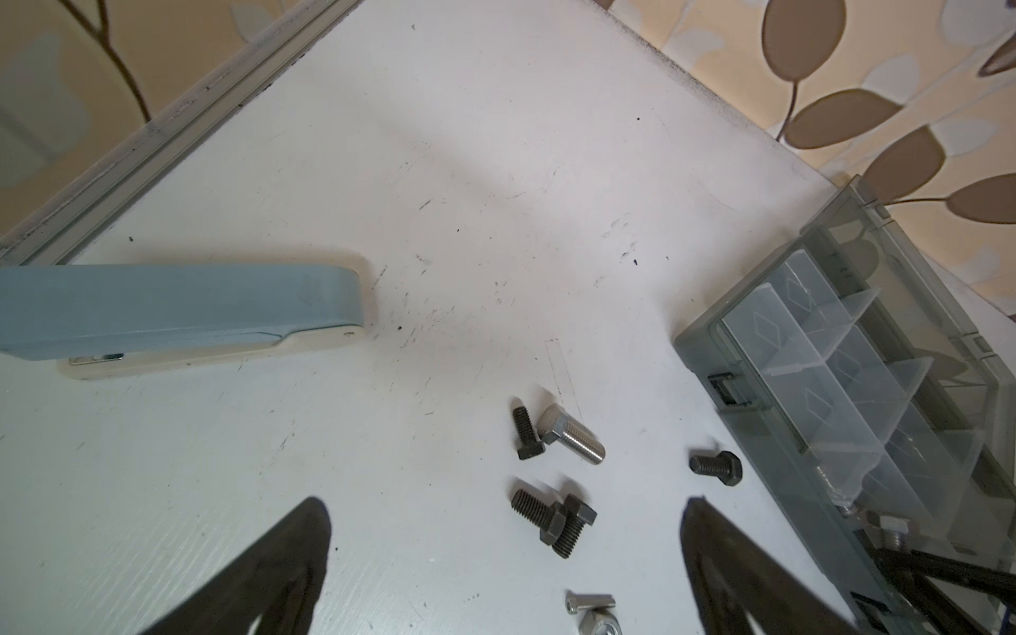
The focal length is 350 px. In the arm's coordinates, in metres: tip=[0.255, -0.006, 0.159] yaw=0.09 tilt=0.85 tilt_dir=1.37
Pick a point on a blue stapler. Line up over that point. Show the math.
Blue stapler: pixel (181, 307)
Where the gripper would land: (430, 481)
Error right in the image ≈ -0.128 m
Error up in the image ≈ 0.078 m
Image right, in the arm's axes = (cos(yaw), sin(yaw)) = (cos(0.09), sin(0.09)) = (0.996, 0.090)
Image up, in the arm's axes = (-sin(yaw), cos(yaw)) = (-0.090, 0.996)
Move = error right × image right + error up × image up = -0.128 × (0.996, 0.090) + 0.078 × (-0.090, 0.996) = (-0.135, 0.066) m
Goal = tip + move = (0.255, -0.006) + (-0.135, 0.066) = (0.120, 0.060) m
Length of the move = √((-0.135)² + 0.066²) = 0.150 m
Lined up to begin with (within 0.02 m)? 0.150 ≥ 0.02, so no
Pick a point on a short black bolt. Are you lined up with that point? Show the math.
Short black bolt: pixel (528, 434)
Where the gripper would land: (430, 481)
Error right in the image ≈ 0.065 m
Error up in the image ≈ 0.027 m
Image right, in the arm's axes = (cos(yaw), sin(yaw)) = (cos(0.09), sin(0.09)) = (0.996, 0.090)
Image up, in the arm's axes = (-sin(yaw), cos(yaw)) = (-0.090, 0.996)
Move = error right × image right + error up × image up = 0.065 × (0.996, 0.090) + 0.027 × (-0.090, 0.996) = (0.062, 0.033) m
Goal = tip + move = (0.255, -0.006) + (0.062, 0.033) = (0.317, 0.027) m
Length of the move = √(0.062² + 0.033²) = 0.070 m
Lined up (within 0.02 m)? 0.070 ≥ 0.02, so no
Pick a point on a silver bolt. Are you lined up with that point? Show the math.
Silver bolt: pixel (572, 440)
Where the gripper would land: (430, 481)
Error right in the image ≈ 0.095 m
Error up in the image ≈ 0.024 m
Image right, in the arm's axes = (cos(yaw), sin(yaw)) = (cos(0.09), sin(0.09)) = (0.996, 0.090)
Image up, in the arm's axes = (-sin(yaw), cos(yaw)) = (-0.090, 0.996)
Move = error right × image right + error up × image up = 0.095 × (0.996, 0.090) + 0.024 × (-0.090, 0.996) = (0.092, 0.032) m
Goal = tip + move = (0.255, -0.006) + (0.092, 0.032) = (0.347, 0.026) m
Length of the move = √(0.092² + 0.032²) = 0.097 m
Lined up (within 0.02 m)? 0.097 ≥ 0.02, so no
